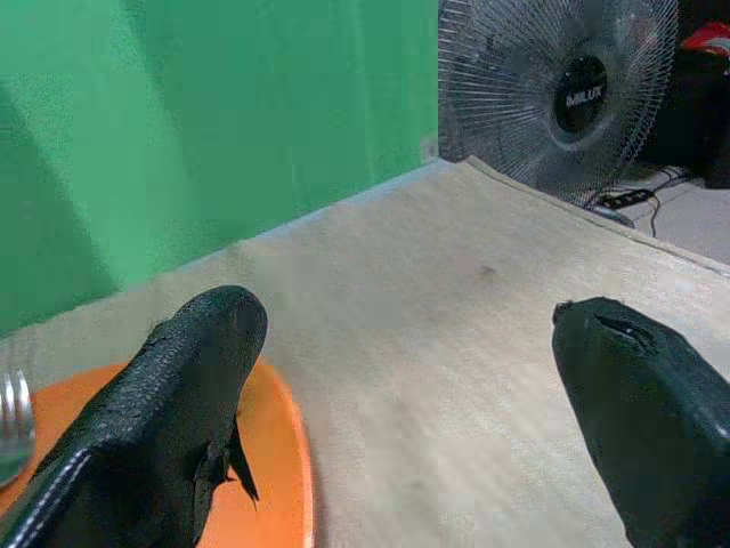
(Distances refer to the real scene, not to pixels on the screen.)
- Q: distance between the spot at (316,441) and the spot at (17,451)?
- 15.4 cm
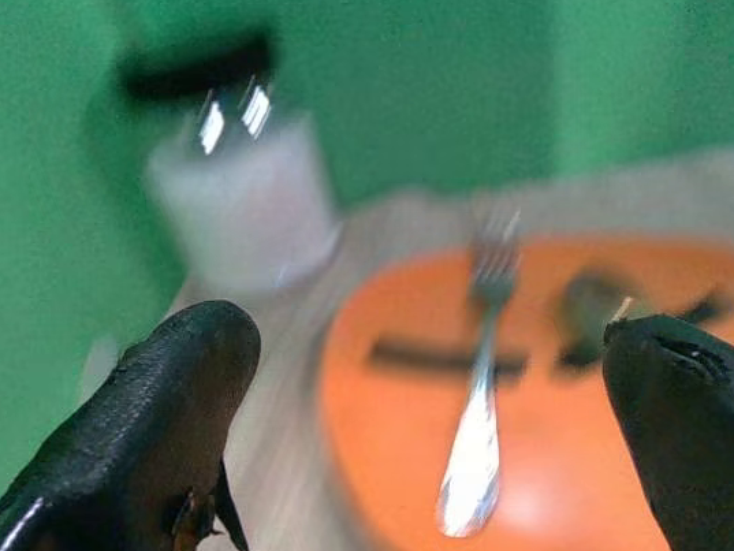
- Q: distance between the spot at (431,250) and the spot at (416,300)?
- 6.1 cm
